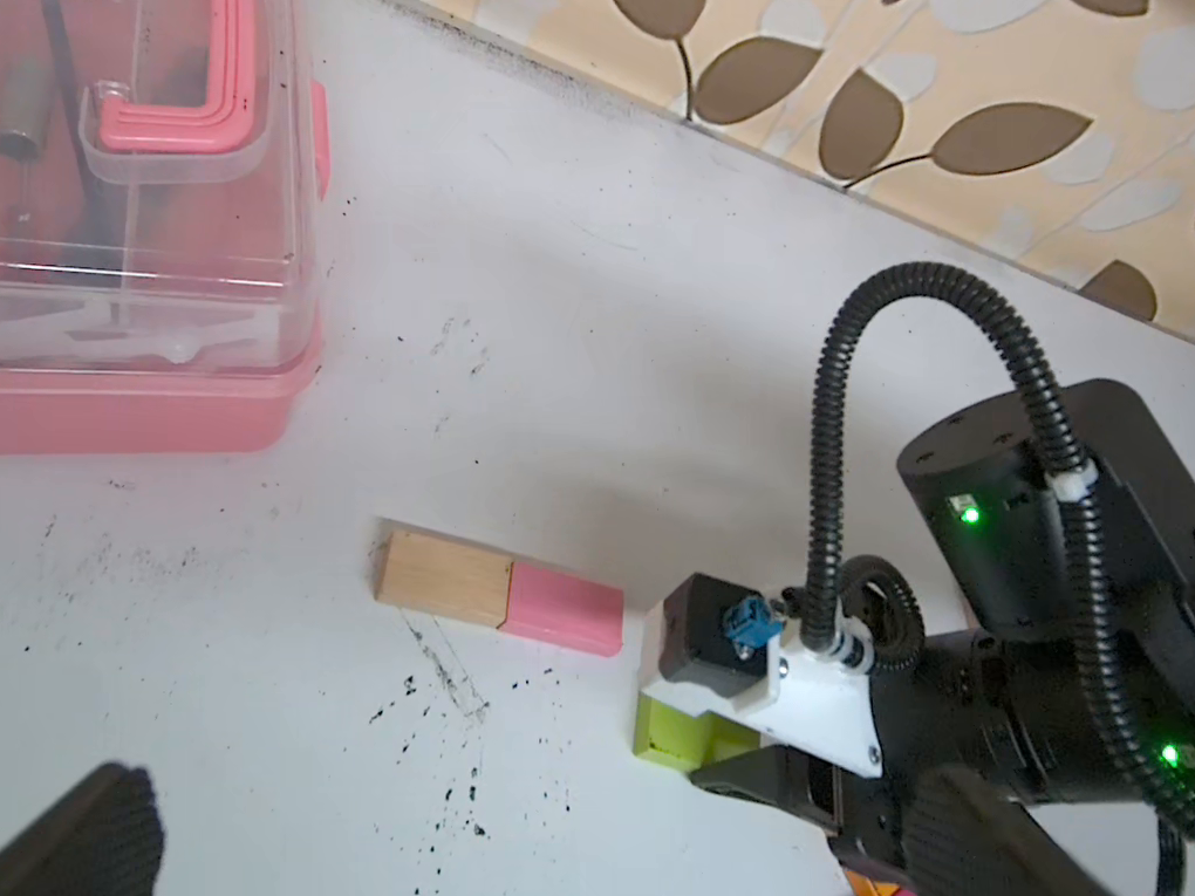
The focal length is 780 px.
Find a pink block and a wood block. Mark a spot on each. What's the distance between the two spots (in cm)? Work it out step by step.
Pink block: at (561, 607), depth ≈ 37.4 cm
Wood block: at (444, 578), depth ≈ 36.0 cm
Gap across the image ≈ 5.7 cm
Depth gap = 37.4 - 36.0 = 1.4 cm
Straight-line distance = √(gap across the image² + depth gap²) = √(5.7² + 1.4²) = 5.9 cm
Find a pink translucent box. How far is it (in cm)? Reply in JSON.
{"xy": [101, 143], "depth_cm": 28.1}
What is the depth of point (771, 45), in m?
0.605
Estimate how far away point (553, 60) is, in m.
0.630
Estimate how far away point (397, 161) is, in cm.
49.5
